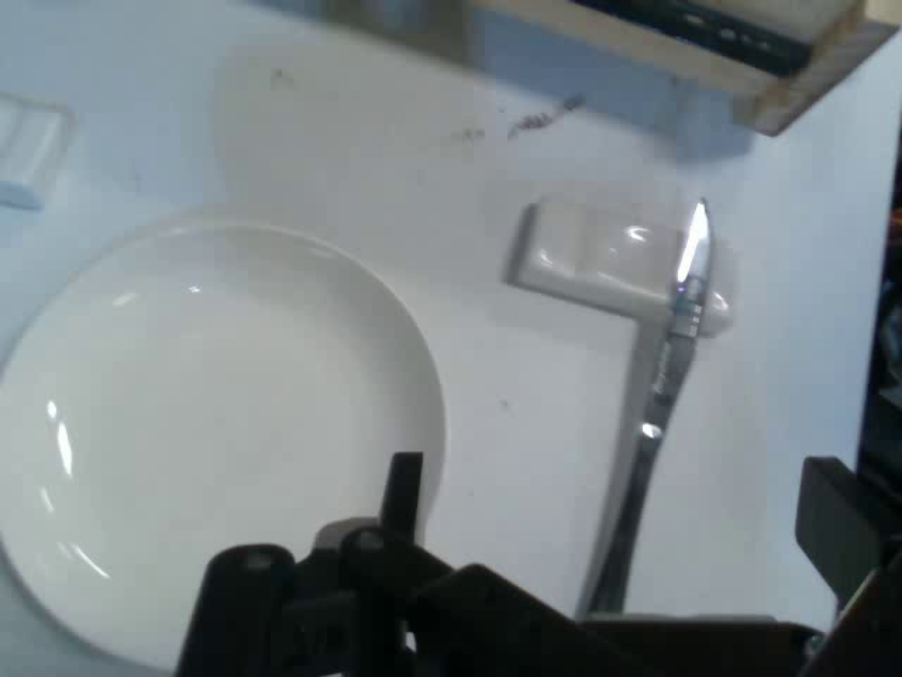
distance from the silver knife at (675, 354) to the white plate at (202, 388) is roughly 8.6 inches
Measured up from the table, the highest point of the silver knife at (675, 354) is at 0.8 inches.
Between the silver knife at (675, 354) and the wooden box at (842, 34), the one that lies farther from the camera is the silver knife.
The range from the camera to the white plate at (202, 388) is 14.9 inches.
